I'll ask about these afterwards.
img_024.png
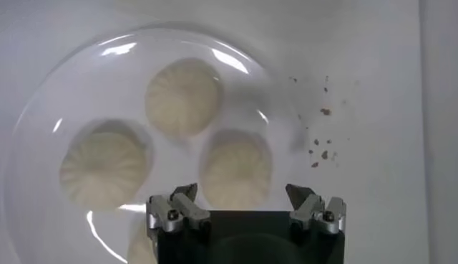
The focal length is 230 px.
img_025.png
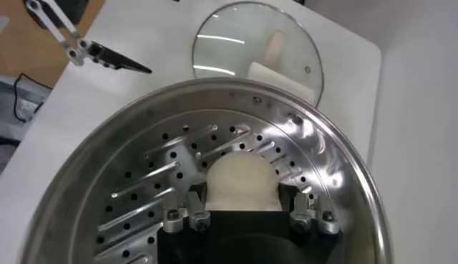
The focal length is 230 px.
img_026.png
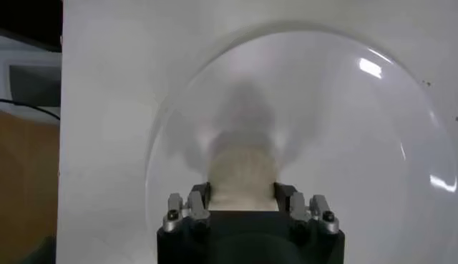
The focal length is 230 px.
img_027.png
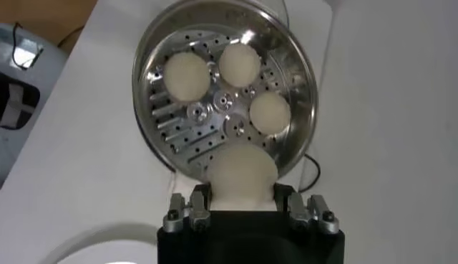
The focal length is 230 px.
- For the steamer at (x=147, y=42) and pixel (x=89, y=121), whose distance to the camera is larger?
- Pixel (x=89, y=121), I'd say.
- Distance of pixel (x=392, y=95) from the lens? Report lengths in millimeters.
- It's about 467 millimeters away.
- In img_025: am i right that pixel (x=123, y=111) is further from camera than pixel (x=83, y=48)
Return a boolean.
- false
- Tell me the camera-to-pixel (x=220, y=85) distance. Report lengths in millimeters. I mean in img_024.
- Somewhere near 278 millimeters.
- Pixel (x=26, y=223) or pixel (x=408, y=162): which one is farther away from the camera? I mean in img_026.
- That's pixel (x=26, y=223).
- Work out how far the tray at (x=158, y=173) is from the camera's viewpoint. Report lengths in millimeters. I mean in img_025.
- Around 246 millimeters.
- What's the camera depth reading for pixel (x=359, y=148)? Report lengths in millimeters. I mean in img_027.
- Looks like 495 millimeters.
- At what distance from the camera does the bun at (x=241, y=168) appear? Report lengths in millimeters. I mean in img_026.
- Depth: 230 millimeters.
